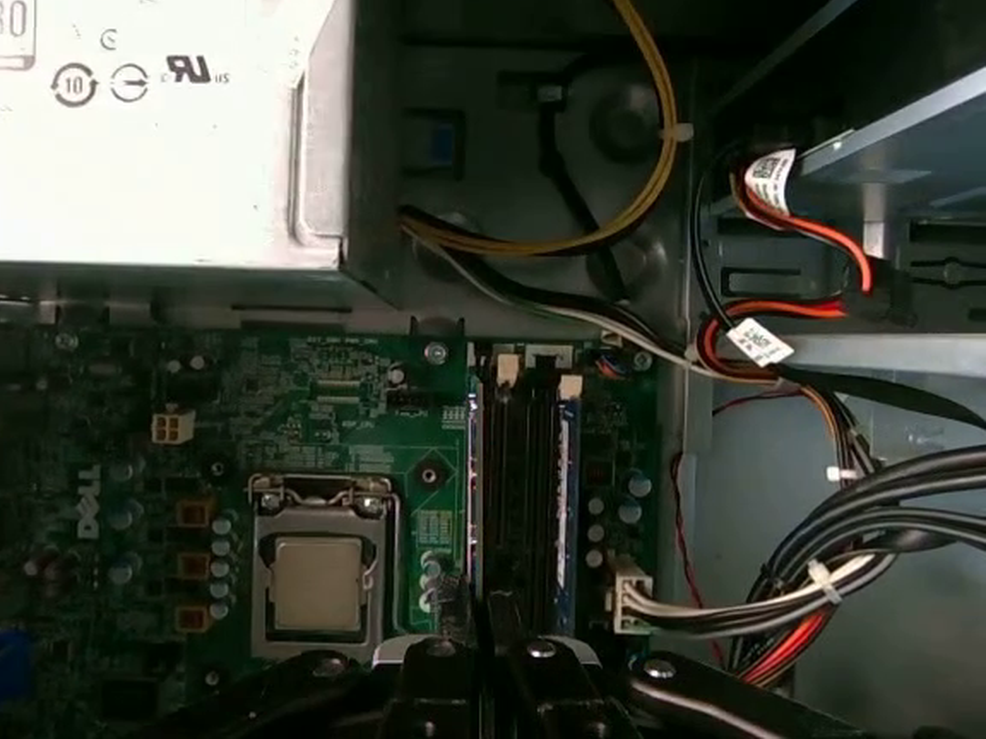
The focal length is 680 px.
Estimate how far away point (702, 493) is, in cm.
25.3
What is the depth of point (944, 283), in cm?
24.3
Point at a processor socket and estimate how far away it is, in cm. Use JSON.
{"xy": [326, 543], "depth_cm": 23.4}
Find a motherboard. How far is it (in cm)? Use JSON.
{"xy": [204, 507], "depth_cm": 23.4}
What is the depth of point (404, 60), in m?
0.251
